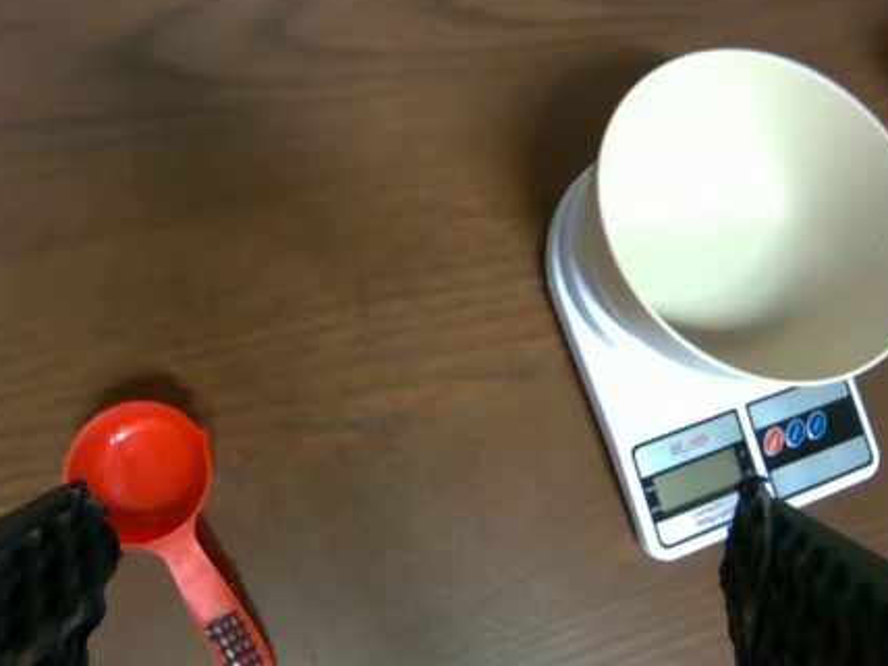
Where the scoop seen at x=140, y=457 is the reference, is the small white rectangular digital scale seen at x=702, y=430 right or left of it in the photo? Format: JSON Answer: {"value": "right"}
Does the gripper overshoot the scoop seen at x=140, y=457 with its fingertips when it advances 100 mm in its pointing direction? Format: JSON Answer: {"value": false}
